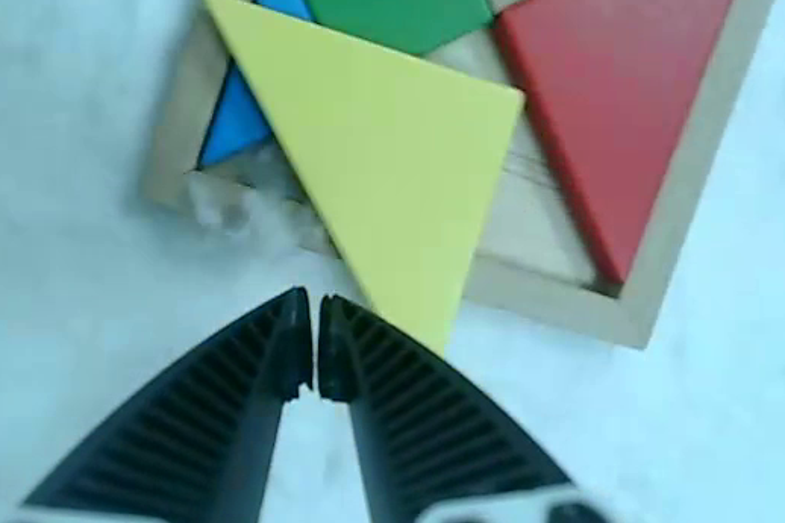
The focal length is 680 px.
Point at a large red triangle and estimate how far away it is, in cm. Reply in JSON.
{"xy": [608, 49], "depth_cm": 15.7}
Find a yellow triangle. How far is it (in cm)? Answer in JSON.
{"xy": [393, 138], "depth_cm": 15.4}
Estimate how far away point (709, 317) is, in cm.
17.3
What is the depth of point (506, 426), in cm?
9.5
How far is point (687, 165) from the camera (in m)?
0.163
